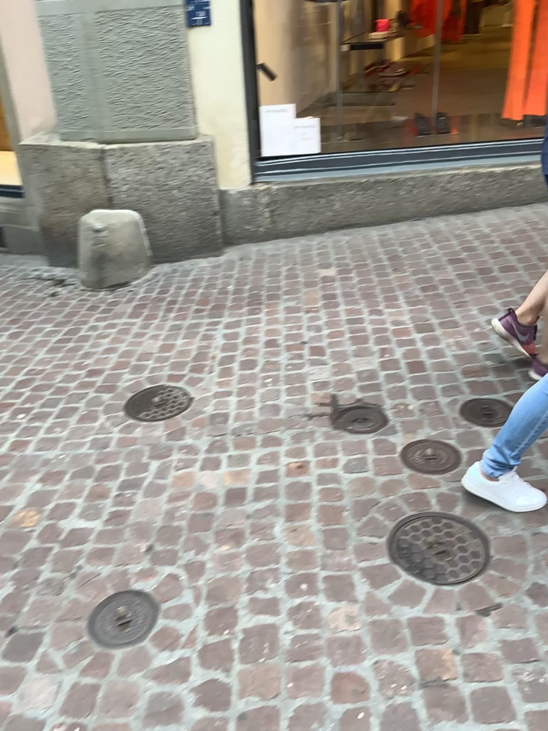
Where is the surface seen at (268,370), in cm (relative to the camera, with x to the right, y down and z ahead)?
(-2, 2, 308)

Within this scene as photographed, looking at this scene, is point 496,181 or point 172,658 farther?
point 496,181

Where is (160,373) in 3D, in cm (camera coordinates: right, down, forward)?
(-53, 4, 318)

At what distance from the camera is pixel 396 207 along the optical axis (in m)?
4.46

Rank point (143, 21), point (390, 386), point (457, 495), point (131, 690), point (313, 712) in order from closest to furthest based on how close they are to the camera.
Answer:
point (313, 712) < point (131, 690) < point (457, 495) < point (390, 386) < point (143, 21)

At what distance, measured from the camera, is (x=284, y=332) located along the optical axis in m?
3.38

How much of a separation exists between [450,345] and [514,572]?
53.4 inches

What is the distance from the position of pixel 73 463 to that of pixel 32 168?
251 centimetres

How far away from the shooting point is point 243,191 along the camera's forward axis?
4358 millimetres

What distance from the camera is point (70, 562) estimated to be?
85.1 inches

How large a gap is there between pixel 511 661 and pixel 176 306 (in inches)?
104

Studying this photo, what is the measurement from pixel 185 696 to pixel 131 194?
10.6 ft

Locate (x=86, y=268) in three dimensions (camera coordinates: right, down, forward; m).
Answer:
(-1.16, -0.60, 4.19)

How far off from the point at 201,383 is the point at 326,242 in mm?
1708

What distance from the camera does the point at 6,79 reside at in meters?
4.38

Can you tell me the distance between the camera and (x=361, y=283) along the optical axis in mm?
3778

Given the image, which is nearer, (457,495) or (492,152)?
(457,495)

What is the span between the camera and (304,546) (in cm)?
211

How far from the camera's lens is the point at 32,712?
1689mm

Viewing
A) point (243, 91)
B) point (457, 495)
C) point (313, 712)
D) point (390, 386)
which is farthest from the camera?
point (243, 91)

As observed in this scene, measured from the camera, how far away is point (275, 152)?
4408 mm

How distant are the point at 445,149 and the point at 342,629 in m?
3.53

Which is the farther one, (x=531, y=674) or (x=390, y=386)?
(x=390, y=386)
